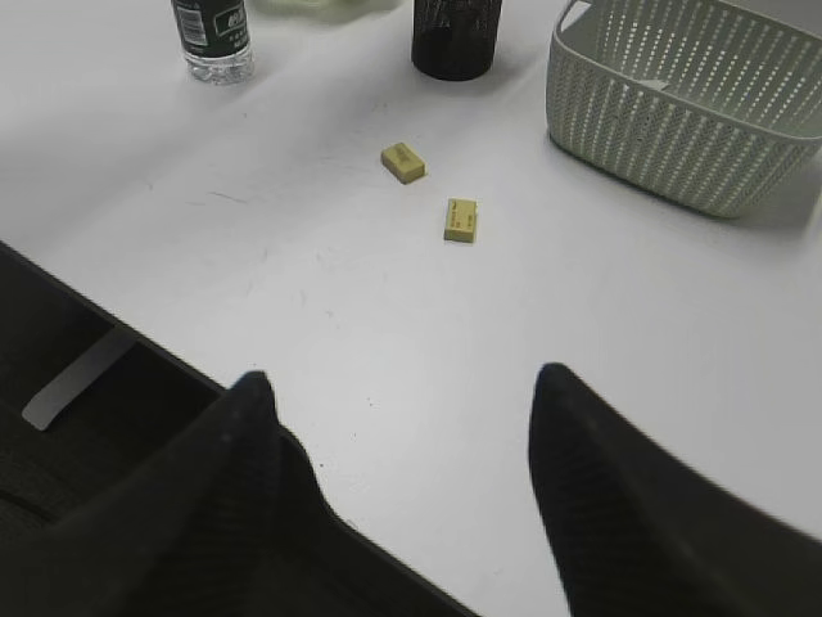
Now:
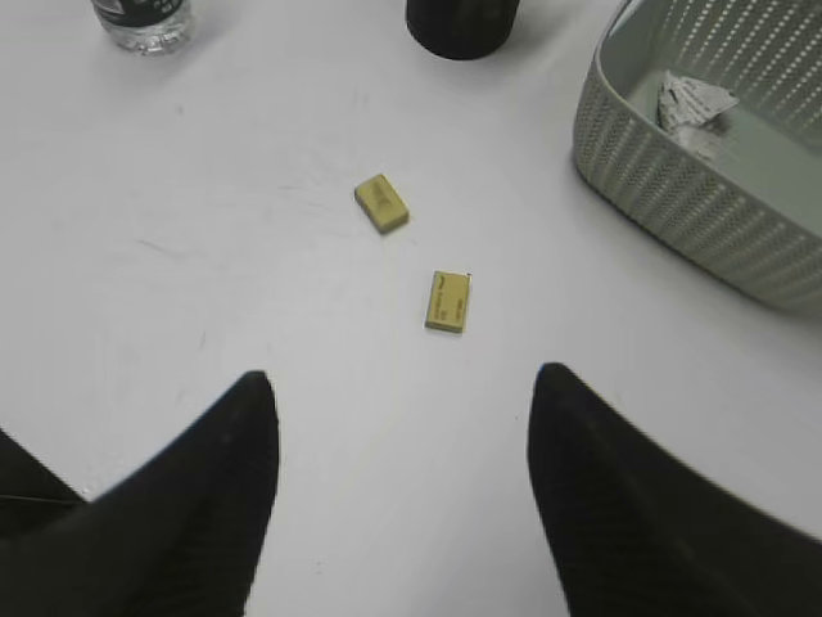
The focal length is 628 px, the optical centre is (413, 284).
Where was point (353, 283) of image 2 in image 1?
[383, 213]
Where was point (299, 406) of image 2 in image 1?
[345, 293]
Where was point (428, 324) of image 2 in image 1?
[446, 234]
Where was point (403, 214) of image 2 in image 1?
[421, 166]
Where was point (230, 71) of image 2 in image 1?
[282, 92]
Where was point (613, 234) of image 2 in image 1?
[586, 179]
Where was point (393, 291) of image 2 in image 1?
[416, 218]
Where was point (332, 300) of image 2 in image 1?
[367, 224]
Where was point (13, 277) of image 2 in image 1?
[114, 216]
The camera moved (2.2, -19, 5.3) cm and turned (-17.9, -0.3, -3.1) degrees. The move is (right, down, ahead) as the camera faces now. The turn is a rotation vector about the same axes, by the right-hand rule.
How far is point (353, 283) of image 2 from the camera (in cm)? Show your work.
Match in image 1: (383, 213)
Lens distortion: small
With the camera's turn undone = (383, 213) rotated by (17.9, 0.3, 3.1) degrees = (394, -2)
Disparity in y = -2 − 283 = -285 px
Pixels from centre = -2 − 284 = -286 px
Depth = (focal length × move down − pixels from centre × move ahead) / disparity = (628 × (-19) − (-286) × 5.3) / (-285) = (-11932 − (-1515.8)) / (-285) = -10416.2 / (-285) = 36.5 cm
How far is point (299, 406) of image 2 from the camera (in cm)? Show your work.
Match in image 1: (345, 293)
Lens distortion: small
With the camera's turn undone = (345, 293) rotated by (17.9, 0.3, 3.1) degrees = (350, 87)
Disparity in y = 87 − 406 = -319 px
Pixels from centre = 87 − 284 = -197 px
Depth = (focal length × move down − pixels from centre × move ahead) / disparity = (628 × (-19) − (-197) × 5.3) / (-319) = (-11932 − (-1044.1)) / (-319) = -10887.9 / (-319) = 34.1 cm
